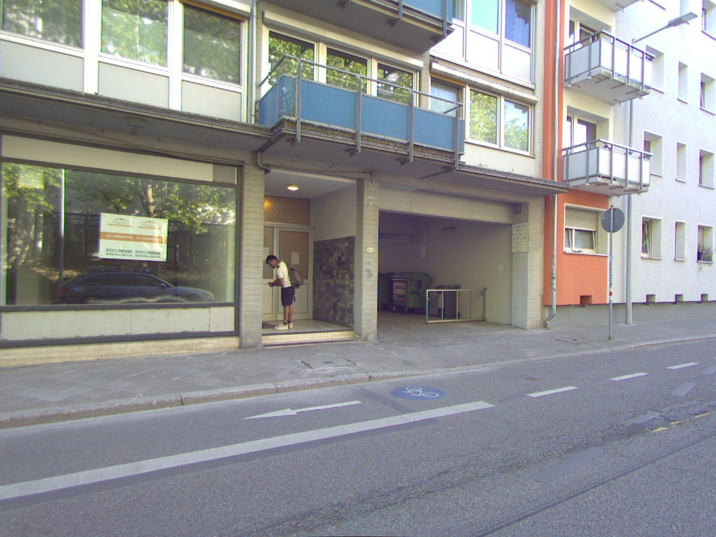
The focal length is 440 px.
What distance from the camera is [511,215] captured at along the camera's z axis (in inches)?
493

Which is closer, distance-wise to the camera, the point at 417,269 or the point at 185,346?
the point at 185,346

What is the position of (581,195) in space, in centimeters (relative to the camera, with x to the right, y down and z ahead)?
(659, -206, 1298)

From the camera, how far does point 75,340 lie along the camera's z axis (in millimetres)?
6971

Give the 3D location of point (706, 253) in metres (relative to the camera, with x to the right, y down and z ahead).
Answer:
(13.56, -0.57, 17.03)

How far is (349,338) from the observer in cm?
928

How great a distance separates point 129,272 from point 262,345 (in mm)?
14239

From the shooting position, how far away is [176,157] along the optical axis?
768 cm

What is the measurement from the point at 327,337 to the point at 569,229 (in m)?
8.61

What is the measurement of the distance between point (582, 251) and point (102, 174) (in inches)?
487

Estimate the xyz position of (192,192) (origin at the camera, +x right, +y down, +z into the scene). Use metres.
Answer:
(-3.39, -1.49, 9.05)

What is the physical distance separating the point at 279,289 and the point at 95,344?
350 cm

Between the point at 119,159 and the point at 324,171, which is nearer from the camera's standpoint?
the point at 119,159

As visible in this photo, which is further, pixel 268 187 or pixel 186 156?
pixel 268 187

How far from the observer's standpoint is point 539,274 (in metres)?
12.3

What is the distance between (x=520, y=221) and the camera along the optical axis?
40.0 ft

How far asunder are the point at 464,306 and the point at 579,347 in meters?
4.92

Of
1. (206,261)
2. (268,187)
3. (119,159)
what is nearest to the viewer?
(119,159)

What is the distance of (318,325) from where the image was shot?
9.98 metres

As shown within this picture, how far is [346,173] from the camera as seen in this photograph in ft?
30.6

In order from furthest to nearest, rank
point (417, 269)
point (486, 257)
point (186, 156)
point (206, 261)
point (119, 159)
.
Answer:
1. point (417, 269)
2. point (486, 257)
3. point (206, 261)
4. point (186, 156)
5. point (119, 159)

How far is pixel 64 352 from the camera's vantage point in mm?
6881

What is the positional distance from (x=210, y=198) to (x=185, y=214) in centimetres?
357
